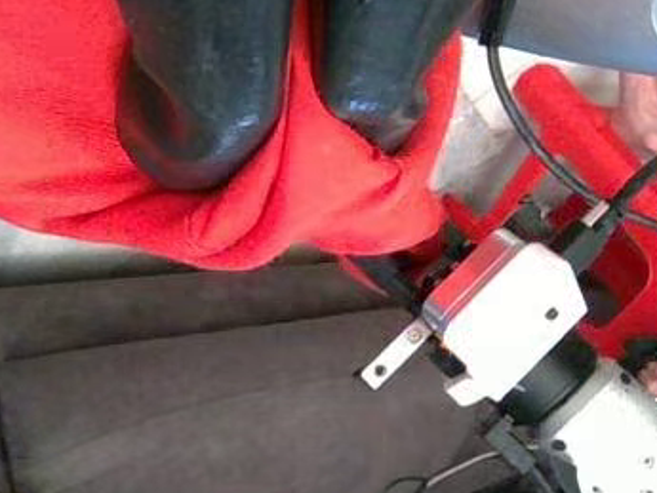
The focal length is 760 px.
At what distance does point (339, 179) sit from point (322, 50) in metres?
0.016

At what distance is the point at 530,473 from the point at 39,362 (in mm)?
785

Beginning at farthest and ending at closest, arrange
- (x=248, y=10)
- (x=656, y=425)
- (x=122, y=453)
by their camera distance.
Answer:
1. (x=122, y=453)
2. (x=656, y=425)
3. (x=248, y=10)

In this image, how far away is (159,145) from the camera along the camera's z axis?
0.079 meters

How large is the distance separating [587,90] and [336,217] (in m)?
1.284

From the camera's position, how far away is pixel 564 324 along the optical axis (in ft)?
0.955

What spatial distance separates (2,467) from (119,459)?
0.138 m

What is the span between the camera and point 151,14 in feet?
0.201

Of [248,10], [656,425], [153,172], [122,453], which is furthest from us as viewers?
[122,453]

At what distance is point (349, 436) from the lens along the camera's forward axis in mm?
1081

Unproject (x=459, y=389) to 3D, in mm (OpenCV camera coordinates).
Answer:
(51, 56, 311)

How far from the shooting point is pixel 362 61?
0.230 ft

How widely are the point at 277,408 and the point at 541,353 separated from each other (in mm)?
770

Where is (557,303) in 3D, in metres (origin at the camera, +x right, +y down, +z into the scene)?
(0.083, 0.020, 0.289)

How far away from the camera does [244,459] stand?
99.9 cm

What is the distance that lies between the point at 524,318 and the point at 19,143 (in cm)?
22.8

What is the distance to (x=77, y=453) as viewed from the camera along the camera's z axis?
89.7 cm

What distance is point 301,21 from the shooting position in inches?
2.89

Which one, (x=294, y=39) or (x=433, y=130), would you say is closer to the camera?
(x=294, y=39)

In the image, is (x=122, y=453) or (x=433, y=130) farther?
(x=122, y=453)

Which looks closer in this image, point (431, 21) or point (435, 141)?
point (431, 21)

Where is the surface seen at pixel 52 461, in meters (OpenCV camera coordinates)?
(-0.331, 0.259, 0.886)

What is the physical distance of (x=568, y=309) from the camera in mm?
290
